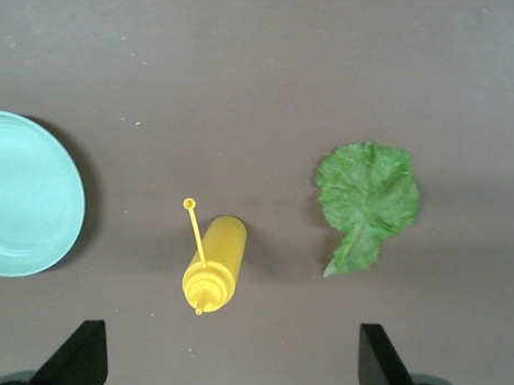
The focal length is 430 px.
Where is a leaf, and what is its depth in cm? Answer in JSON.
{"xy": [369, 197], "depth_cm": 49.1}
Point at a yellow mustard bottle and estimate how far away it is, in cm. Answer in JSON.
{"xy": [214, 268], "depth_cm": 38.2}
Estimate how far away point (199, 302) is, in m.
0.364
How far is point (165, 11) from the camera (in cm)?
46.9
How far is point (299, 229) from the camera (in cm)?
51.5
